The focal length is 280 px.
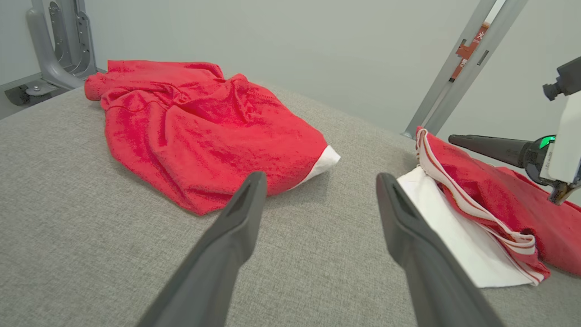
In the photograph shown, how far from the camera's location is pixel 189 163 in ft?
0.710

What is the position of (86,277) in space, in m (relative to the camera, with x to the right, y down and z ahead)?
(-0.124, 0.070, 0.173)

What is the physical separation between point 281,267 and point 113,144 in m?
0.164

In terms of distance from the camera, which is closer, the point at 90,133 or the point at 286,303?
the point at 286,303

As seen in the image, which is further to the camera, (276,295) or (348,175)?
(348,175)

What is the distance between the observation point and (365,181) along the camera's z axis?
11.47 inches

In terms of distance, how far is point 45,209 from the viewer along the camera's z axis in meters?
0.198

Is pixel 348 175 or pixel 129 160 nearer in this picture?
pixel 129 160

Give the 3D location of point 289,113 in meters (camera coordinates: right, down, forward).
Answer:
(0.000, -0.050, 0.278)

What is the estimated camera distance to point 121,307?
0.165 metres

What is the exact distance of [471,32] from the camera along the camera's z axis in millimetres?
567

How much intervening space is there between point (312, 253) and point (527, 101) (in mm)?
696

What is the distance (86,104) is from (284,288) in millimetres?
284

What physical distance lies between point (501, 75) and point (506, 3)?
0.148 metres

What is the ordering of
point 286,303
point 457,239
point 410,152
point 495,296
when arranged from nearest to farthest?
point 286,303
point 495,296
point 457,239
point 410,152

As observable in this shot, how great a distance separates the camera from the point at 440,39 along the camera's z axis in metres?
0.591

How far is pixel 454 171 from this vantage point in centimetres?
27.4

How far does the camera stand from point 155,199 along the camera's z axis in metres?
0.220

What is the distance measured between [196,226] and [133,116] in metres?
0.119

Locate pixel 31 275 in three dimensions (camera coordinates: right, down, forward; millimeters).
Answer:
(-154, 67, 167)

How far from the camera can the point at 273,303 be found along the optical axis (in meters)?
0.181

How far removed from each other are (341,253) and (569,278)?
10.07 inches

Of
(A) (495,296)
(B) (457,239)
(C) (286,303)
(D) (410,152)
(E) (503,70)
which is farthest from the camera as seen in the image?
(E) (503,70)
